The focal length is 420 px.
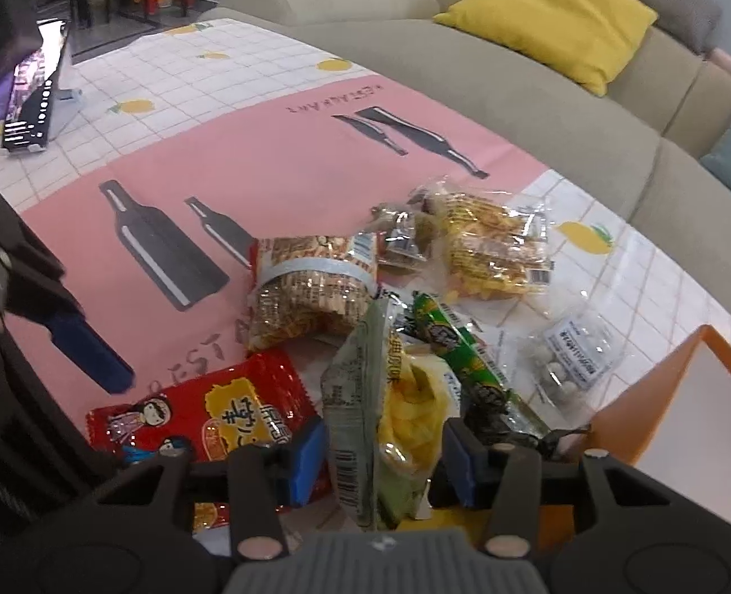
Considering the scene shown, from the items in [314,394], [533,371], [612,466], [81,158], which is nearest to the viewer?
[612,466]

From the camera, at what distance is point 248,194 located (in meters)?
0.34

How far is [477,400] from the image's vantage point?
0.23 metres

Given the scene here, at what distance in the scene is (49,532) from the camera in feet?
0.16

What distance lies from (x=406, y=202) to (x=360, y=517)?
0.28 meters

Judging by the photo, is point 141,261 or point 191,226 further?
point 191,226

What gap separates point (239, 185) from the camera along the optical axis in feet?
1.15

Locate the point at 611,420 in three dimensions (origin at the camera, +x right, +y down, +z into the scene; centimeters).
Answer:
(13.9, 6.8, 20.2)

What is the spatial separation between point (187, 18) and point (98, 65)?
2083 millimetres

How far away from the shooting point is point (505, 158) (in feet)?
1.55

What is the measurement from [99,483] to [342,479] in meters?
0.11

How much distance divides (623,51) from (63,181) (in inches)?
43.63

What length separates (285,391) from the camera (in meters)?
0.22

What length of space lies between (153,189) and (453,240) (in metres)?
0.26

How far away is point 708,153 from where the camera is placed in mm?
735

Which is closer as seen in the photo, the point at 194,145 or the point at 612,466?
the point at 612,466

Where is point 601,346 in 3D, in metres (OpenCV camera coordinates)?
(0.191, 0.038, 0.303)

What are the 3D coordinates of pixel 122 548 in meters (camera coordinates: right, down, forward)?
(-0.038, 0.038, 0.049)

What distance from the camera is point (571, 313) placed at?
0.32m

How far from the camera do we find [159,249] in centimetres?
28.8

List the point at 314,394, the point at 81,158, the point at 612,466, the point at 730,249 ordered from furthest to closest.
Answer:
the point at 730,249 > the point at 81,158 > the point at 314,394 > the point at 612,466

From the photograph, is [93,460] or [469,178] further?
[469,178]

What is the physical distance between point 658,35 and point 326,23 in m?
0.86
